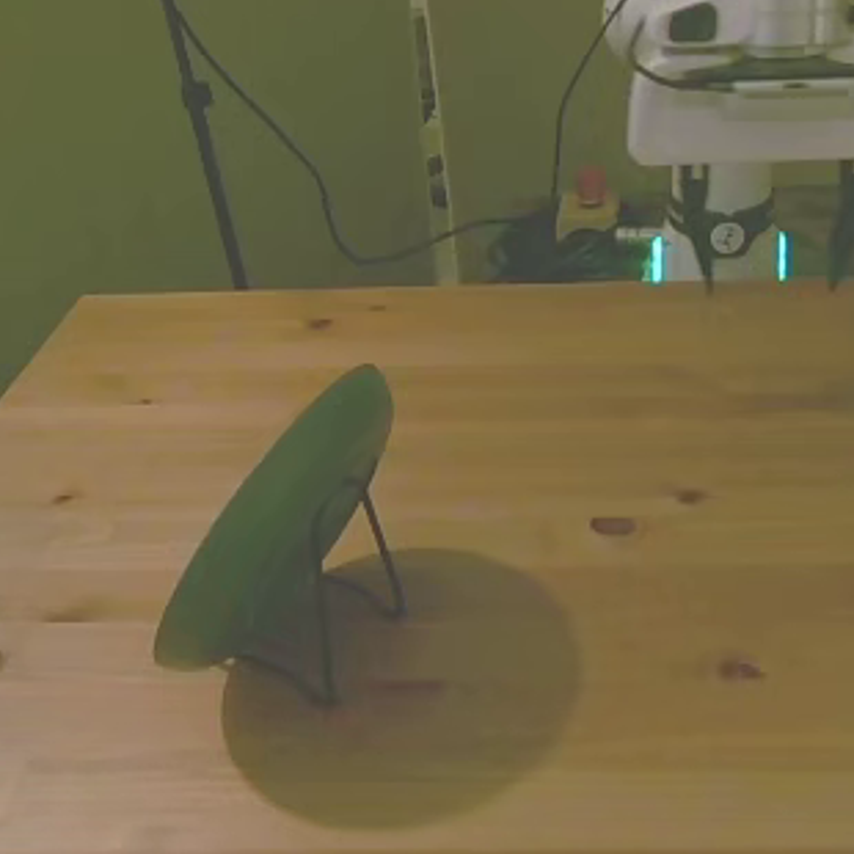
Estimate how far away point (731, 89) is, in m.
0.69
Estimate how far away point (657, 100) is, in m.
0.69
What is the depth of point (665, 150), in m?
0.71
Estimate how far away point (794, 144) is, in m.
0.70
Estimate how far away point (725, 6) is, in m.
0.65
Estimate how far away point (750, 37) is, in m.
0.65
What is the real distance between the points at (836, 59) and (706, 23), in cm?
8.8
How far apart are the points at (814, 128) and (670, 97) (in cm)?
9.5
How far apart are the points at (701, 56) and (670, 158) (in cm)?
7.1
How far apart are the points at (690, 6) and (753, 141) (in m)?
0.10
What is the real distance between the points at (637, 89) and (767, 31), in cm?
8.8
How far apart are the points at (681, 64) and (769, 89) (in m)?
0.06
